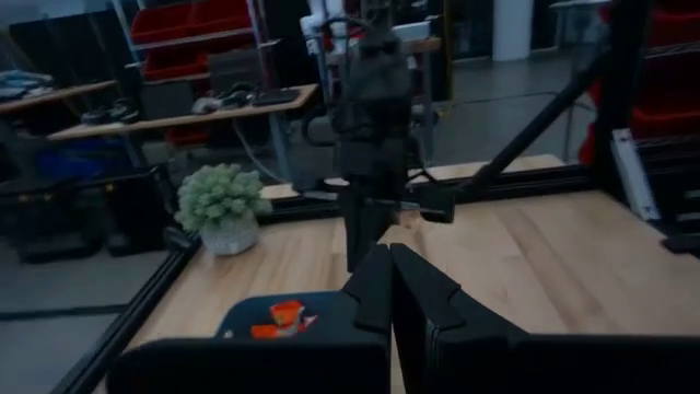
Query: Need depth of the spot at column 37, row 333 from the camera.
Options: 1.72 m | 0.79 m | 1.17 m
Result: 1.72 m
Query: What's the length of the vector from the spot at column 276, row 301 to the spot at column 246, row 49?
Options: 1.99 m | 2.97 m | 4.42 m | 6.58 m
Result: 2.97 m
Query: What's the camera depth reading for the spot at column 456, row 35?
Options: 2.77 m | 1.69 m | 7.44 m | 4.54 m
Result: 4.54 m
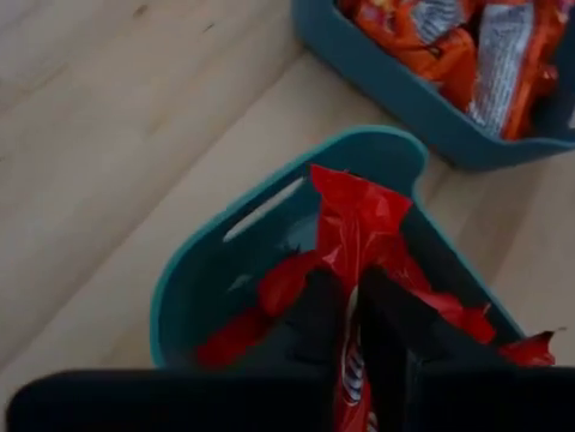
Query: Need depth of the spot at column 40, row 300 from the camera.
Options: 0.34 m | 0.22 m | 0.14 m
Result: 0.14 m
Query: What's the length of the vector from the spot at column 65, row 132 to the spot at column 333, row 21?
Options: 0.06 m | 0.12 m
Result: 0.12 m
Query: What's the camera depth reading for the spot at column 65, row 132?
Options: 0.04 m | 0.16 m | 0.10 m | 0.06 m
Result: 0.16 m
